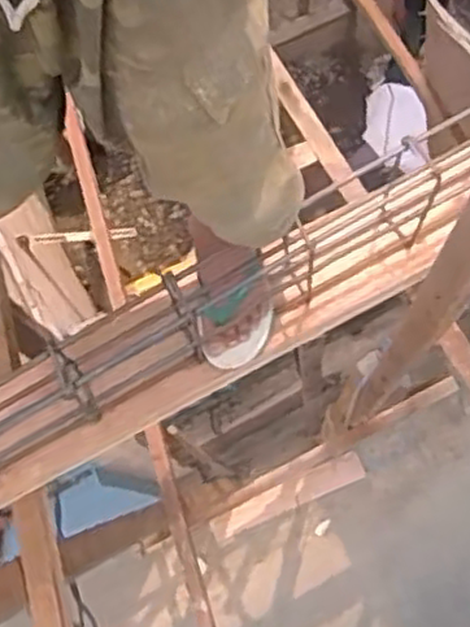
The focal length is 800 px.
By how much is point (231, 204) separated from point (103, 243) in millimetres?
1777

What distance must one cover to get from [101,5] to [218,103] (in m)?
0.143

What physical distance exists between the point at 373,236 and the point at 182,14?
720mm

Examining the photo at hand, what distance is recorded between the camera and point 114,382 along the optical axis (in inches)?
45.74

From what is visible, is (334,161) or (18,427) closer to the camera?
(18,427)

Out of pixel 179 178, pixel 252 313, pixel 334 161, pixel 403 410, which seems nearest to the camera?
pixel 179 178

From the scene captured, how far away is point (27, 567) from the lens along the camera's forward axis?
1.191m

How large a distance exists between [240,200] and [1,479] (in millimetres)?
586

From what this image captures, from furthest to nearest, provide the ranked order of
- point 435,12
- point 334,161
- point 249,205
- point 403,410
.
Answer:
point 403,410
point 435,12
point 334,161
point 249,205

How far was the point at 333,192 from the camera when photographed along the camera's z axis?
4.226 ft

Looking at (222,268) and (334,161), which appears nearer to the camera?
(222,268)

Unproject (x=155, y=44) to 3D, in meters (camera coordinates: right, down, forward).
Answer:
(-0.057, -0.192, 0.560)

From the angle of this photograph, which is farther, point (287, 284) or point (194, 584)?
point (194, 584)

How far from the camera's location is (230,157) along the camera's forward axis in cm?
70.3

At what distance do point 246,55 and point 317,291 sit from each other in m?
0.586

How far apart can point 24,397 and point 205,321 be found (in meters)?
0.279

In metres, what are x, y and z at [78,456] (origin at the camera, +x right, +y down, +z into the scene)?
(-0.217, 0.196, 1.182)

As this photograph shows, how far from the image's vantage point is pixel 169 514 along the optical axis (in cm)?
231.5

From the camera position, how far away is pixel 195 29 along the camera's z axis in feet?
1.848

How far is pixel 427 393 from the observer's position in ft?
8.215

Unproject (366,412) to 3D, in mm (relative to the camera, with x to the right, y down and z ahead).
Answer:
(301, 221, 1835)

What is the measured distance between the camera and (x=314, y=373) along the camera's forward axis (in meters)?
2.890
